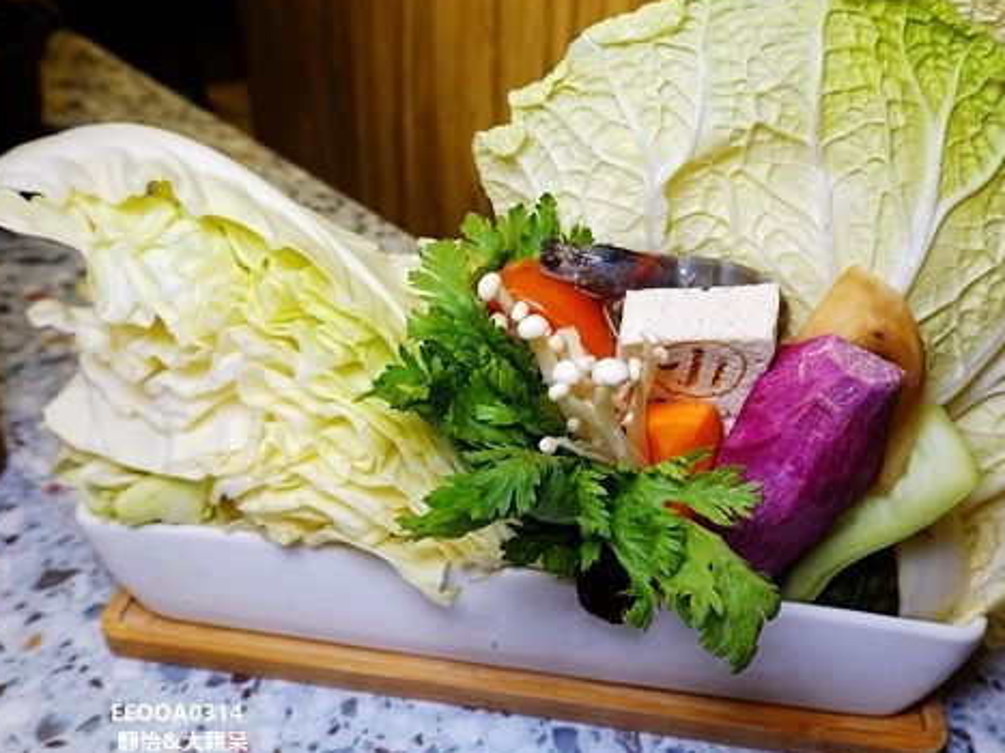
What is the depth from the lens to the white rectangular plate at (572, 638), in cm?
33.8
